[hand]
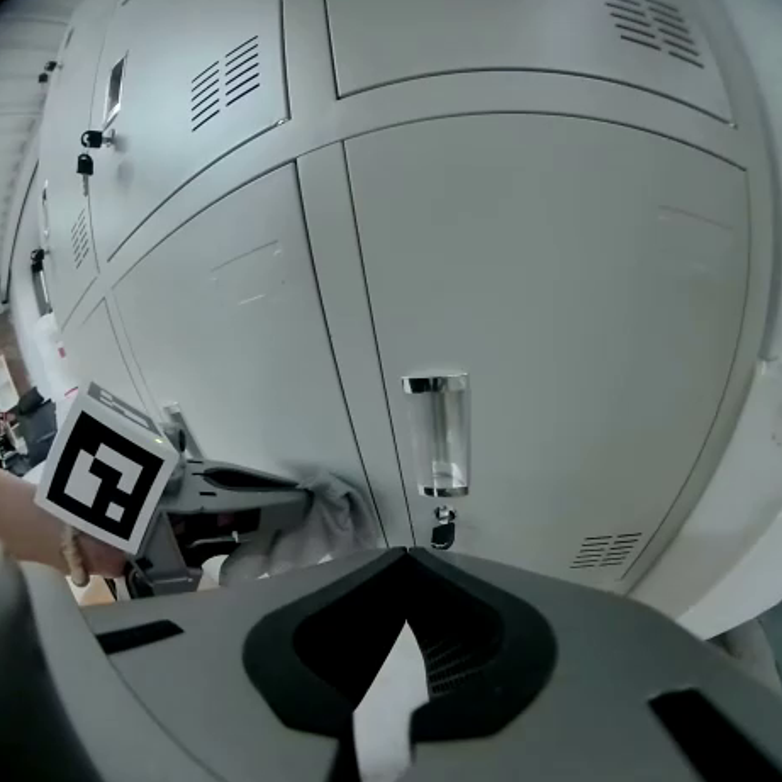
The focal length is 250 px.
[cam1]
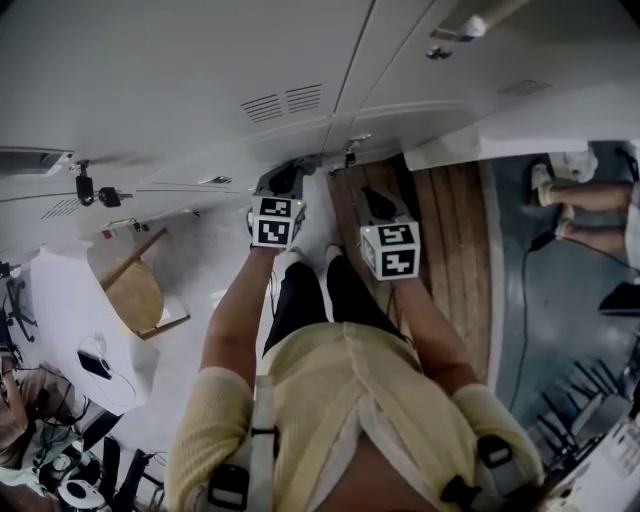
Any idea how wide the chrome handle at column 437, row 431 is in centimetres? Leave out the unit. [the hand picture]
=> 4.2
